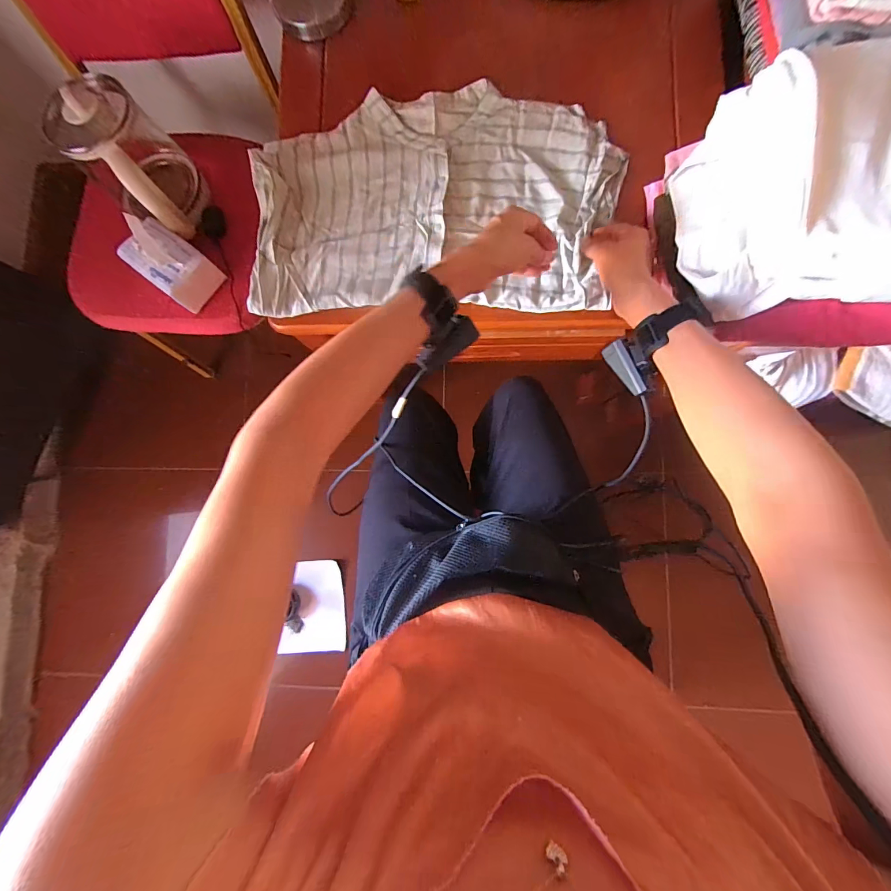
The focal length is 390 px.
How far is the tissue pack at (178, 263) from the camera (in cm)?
69.1
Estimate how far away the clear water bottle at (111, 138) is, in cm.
64.8
